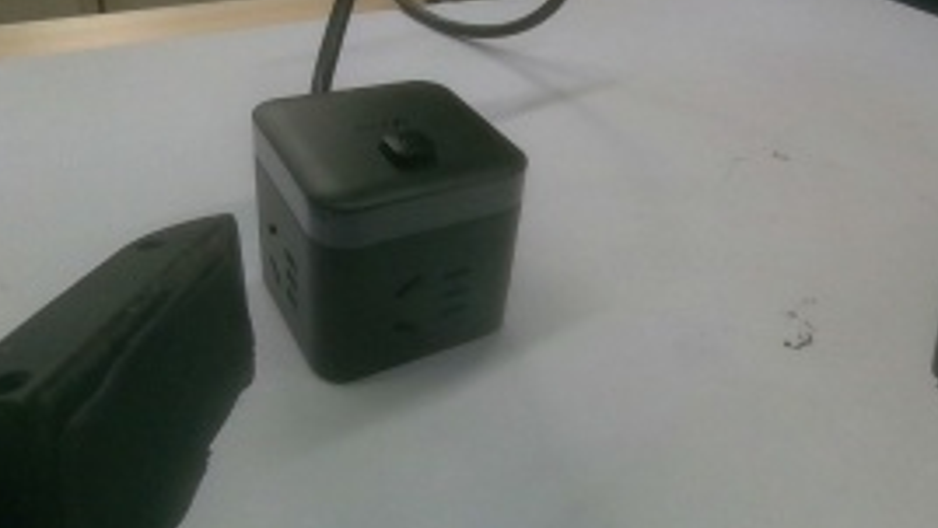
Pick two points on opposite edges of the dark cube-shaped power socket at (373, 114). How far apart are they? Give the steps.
Actual size ~ 6.4 cm
Edge pixels: (289, 96), (511, 145)
Size in the image = sqrt((511 - 289)**2 + (145 - 96)**2) = 227 px
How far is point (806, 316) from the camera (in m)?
0.251
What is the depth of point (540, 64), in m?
0.404
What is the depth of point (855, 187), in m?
0.333
